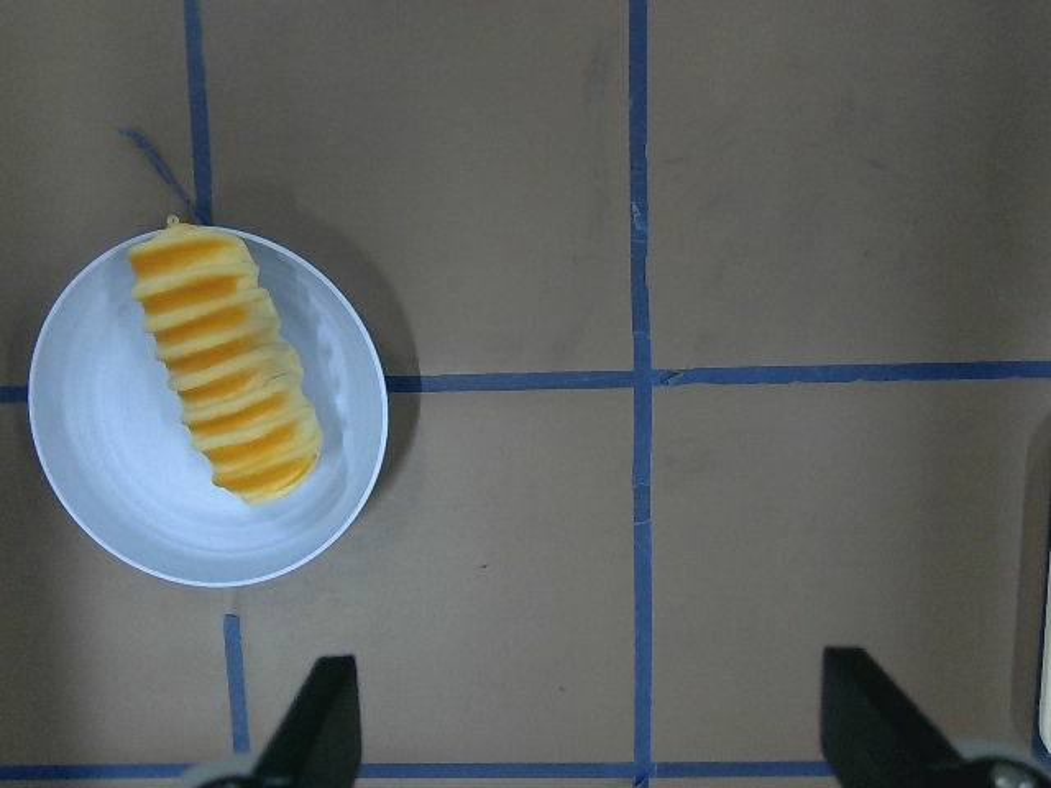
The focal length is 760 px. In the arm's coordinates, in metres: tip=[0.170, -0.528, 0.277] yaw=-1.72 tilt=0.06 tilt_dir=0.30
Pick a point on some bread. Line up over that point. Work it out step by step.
Bread: pixel (220, 365)
Where the gripper would land: (564, 466)
Offset right in the picture ≈ -0.173 m
Offset up in the picture ≈ 0.063 m
Picture right, in the arm's axes = (cos(yaw), sin(yaw)) = (cos(-1.72), sin(-1.72)) = (-0.149, -0.989)
Picture up, in the arm's axes = (-sin(yaw), cos(yaw)) = (0.989, -0.149)
Move = offset right * picture right + offset up * picture up = -0.173 * (-0.149, -0.989) + 0.063 * (0.989, -0.149) = (0.088, 0.162) m
New position = tip + move = (0.170, -0.528) + (0.088, 0.162) = (0.258, -0.366) m
Distance to move = sqrt(0.088^2 + 0.162^2) = 0.184 m
Already lined up (within 0.02 m)? 0.184 >= 0.02, so no
